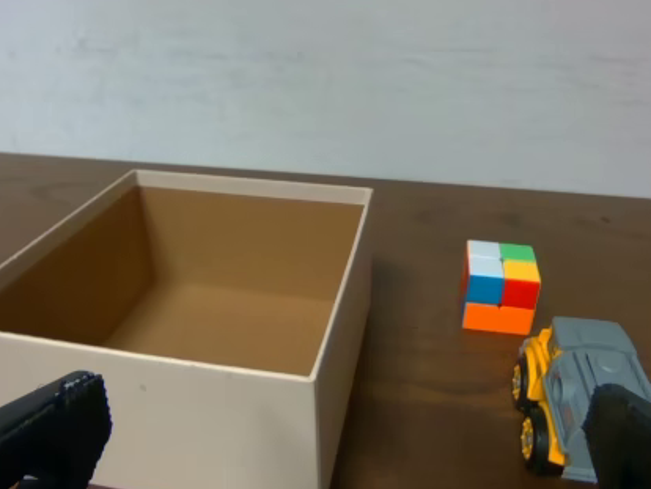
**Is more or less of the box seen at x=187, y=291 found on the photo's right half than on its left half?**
Less

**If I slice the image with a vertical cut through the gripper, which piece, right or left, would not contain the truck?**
Left

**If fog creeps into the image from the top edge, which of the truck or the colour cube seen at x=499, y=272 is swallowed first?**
The colour cube

